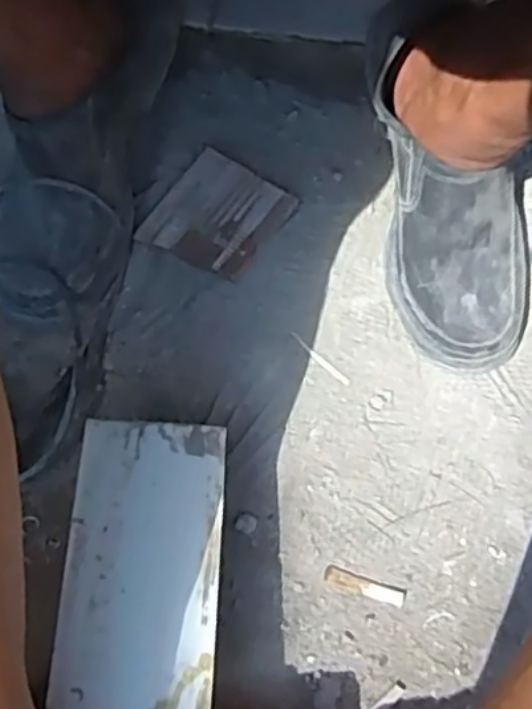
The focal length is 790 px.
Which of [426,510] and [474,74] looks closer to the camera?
[474,74]

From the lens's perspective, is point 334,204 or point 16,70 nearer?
point 16,70

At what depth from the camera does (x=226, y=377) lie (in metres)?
0.581

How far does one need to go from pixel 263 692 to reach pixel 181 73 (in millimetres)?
468

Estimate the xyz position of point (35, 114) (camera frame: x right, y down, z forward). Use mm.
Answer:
(-154, -159, 532)

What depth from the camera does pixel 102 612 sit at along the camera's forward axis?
443 mm

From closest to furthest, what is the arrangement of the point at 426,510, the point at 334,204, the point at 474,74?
the point at 474,74, the point at 426,510, the point at 334,204

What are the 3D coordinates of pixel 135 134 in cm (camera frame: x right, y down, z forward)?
(-9.9, -16.6, 61.0)

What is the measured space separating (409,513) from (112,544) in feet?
0.698

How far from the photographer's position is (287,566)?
21.04 inches

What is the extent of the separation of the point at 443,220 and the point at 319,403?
0.154 metres

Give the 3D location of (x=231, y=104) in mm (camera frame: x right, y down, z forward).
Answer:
(-29, -205, 666)

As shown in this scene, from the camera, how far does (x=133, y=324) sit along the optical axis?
0.596 m

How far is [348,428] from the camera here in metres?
0.575

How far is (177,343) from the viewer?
590mm

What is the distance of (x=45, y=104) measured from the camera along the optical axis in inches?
20.91

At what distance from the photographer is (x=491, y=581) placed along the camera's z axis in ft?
1.764

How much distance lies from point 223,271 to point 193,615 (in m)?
0.269

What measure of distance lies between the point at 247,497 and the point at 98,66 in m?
0.312

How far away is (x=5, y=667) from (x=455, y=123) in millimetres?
408

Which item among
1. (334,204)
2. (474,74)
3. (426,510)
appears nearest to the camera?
(474,74)

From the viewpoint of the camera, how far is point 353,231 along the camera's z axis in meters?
0.630

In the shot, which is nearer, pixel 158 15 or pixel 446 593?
pixel 446 593
